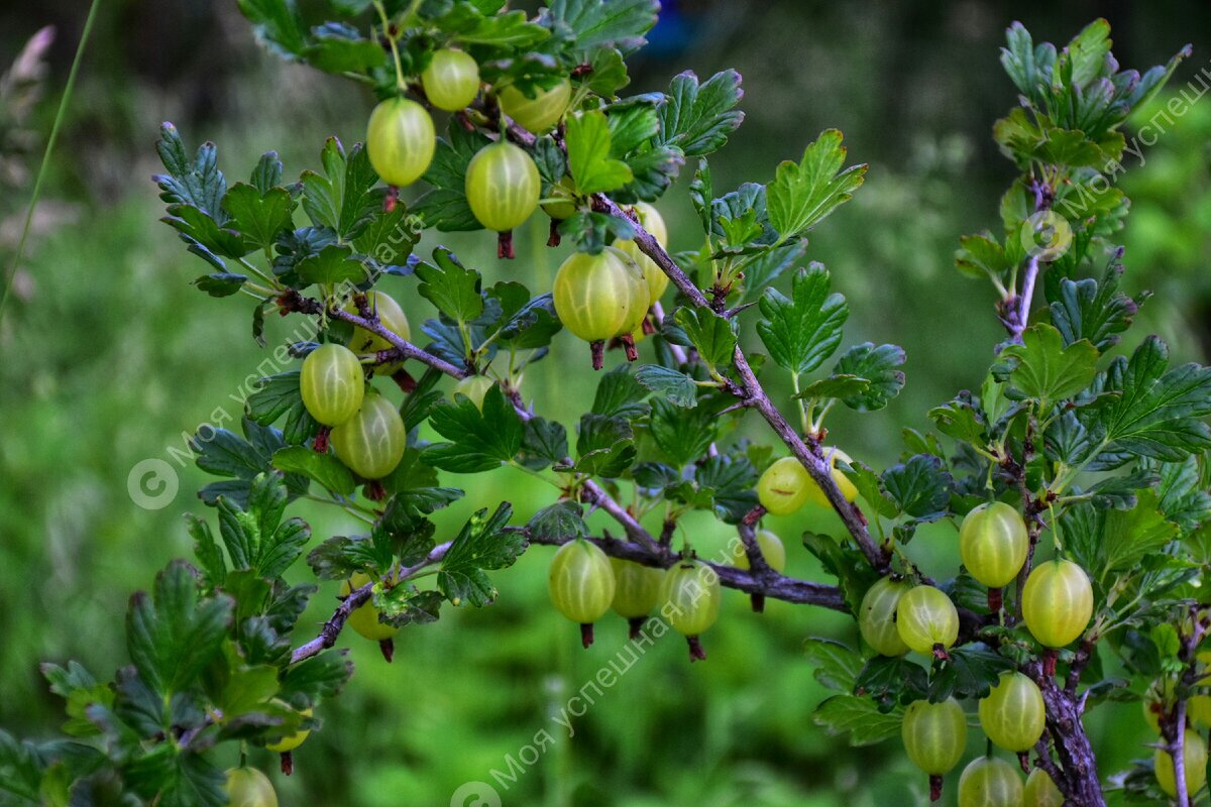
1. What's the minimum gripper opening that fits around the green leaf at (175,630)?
Around 2.7 cm.
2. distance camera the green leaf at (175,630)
Around 36.8 cm.
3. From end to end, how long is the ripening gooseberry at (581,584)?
Around 2.7 cm.
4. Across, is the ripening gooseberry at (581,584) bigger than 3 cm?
No.
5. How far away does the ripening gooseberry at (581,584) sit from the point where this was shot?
Around 44.0 cm.
